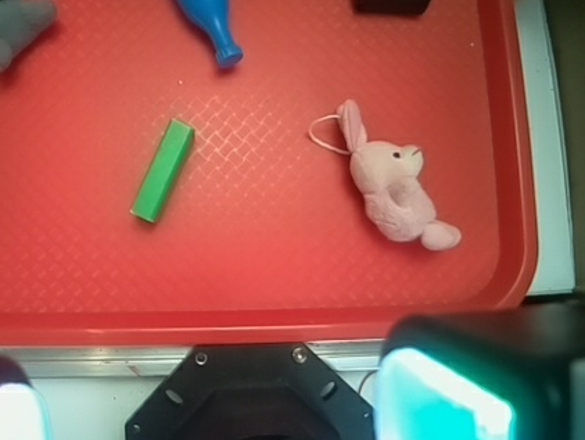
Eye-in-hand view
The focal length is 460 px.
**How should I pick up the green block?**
Grip it across its narrow width, near the middle.

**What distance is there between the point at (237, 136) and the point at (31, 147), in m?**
About 0.129 meters.

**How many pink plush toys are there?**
Just one

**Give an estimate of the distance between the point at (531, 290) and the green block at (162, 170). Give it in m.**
About 0.253 meters.

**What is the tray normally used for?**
Holding or carrying items

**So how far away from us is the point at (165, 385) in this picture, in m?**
About 0.252 meters.

